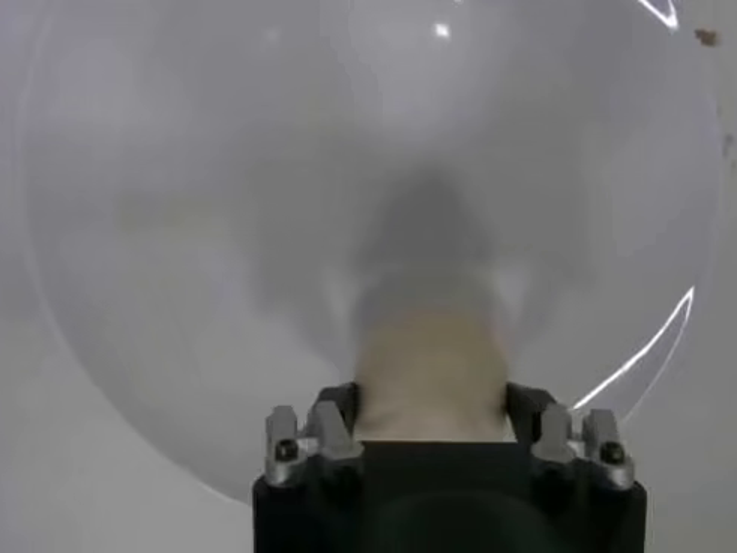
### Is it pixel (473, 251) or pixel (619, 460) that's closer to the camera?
pixel (619, 460)

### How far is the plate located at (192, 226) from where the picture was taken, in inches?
9.1 inches

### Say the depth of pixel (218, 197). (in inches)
9.0 inches

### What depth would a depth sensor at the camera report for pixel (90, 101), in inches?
8.7 inches

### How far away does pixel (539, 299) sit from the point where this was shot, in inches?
9.2 inches

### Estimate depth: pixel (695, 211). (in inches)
8.6 inches

